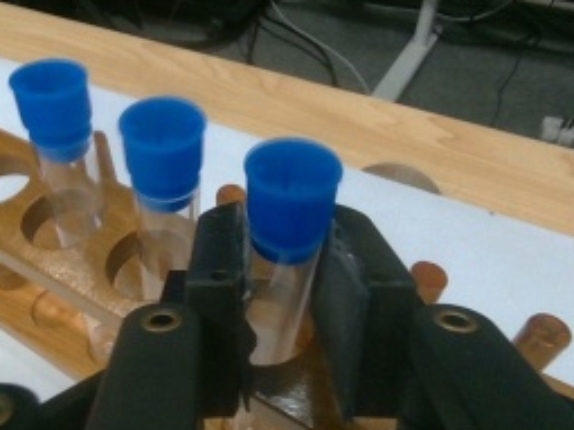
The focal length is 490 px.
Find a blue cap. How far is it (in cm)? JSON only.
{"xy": [293, 167], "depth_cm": 7.1}
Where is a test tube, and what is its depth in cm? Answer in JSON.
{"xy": [163, 122], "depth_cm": 9.2}
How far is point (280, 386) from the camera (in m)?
0.09
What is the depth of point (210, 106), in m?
0.34
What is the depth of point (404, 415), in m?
0.07
